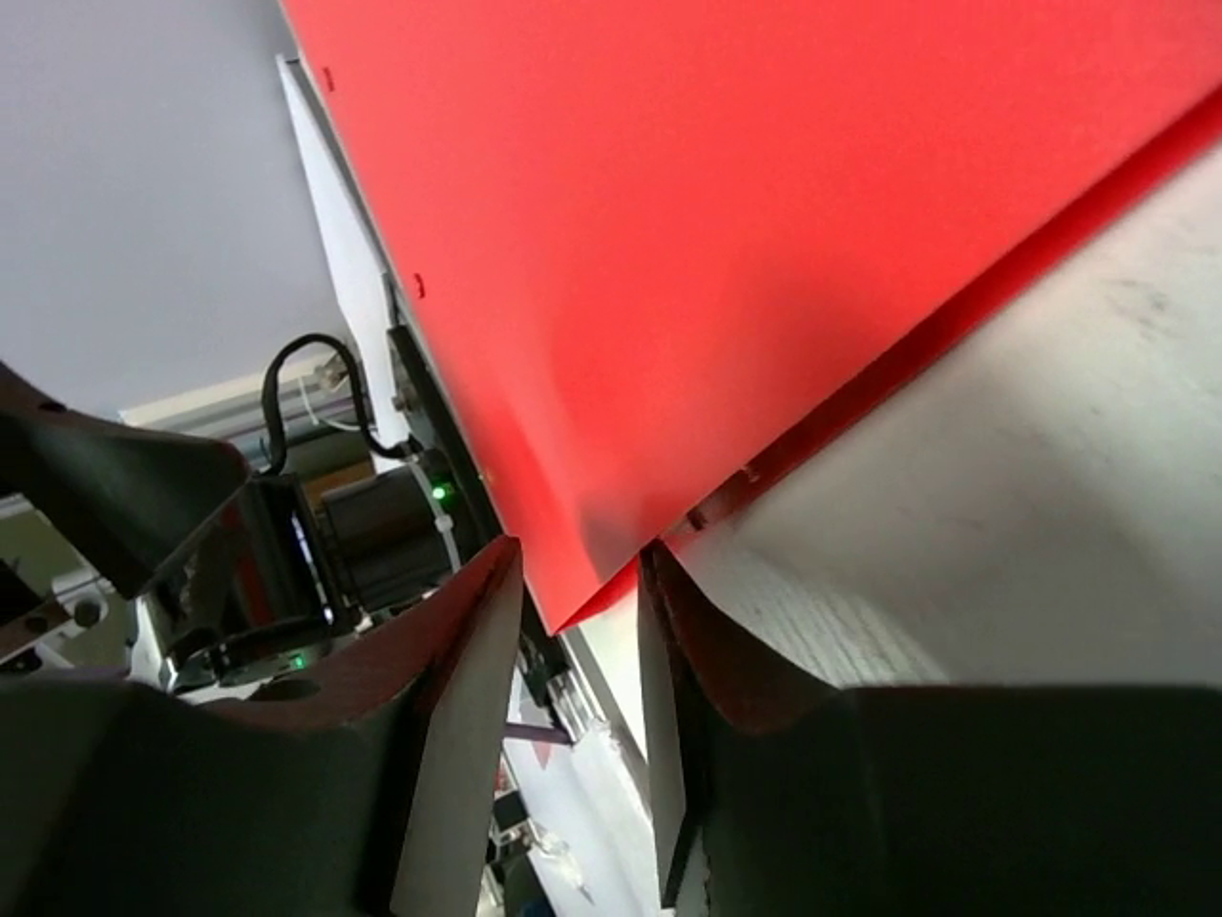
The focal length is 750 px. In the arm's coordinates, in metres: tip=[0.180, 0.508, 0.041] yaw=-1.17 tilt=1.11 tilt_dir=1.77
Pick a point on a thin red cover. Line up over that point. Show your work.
Thin red cover: pixel (669, 214)
Where the gripper would land: (645, 529)
Gap right in the picture: about -0.001 m
Gap up in the picture: about 0.065 m
Picture right, in the arm's axes = (cos(yaw), sin(yaw)) = (cos(-1.17), sin(-1.17)) = (0.390, -0.921)
Picture up, in the arm's axes = (-sin(yaw), cos(yaw)) = (0.921, 0.390)
Move = gap right * picture right + gap up * picture up = -0.001 * (0.390, -0.921) + 0.065 * (0.921, 0.390) = (0.059, 0.026) m
New position = tip + move = (0.180, 0.508) + (0.059, 0.026) = (0.239, 0.534) m
Length of the move = sqrt(0.059^2 + 0.026^2) = 0.064 m
Already lined up (within 0.02 m)? 0.064 >= 0.02, so no
